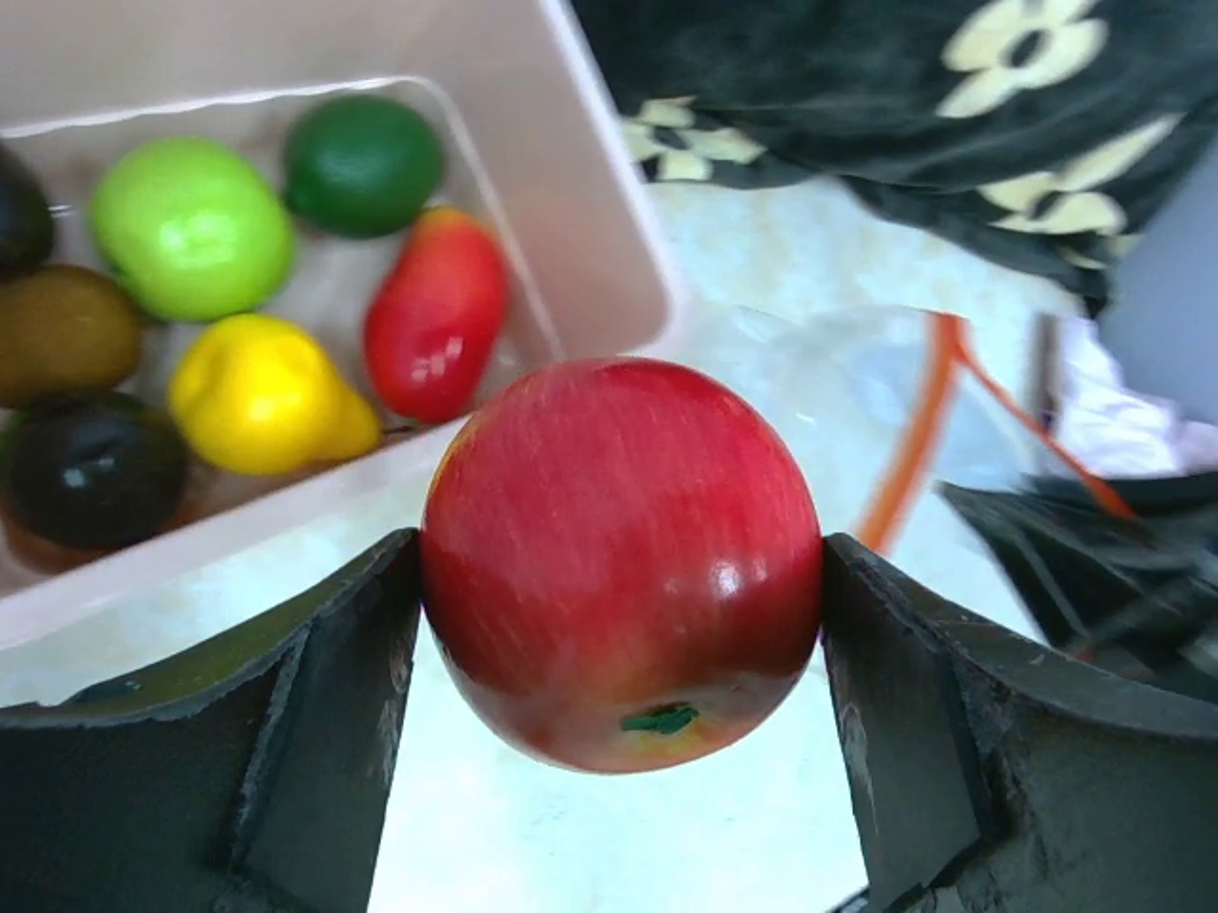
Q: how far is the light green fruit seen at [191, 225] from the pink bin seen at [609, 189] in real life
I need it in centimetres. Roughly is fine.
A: 18 centimeters
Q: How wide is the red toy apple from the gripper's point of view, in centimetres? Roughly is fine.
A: 7 centimeters
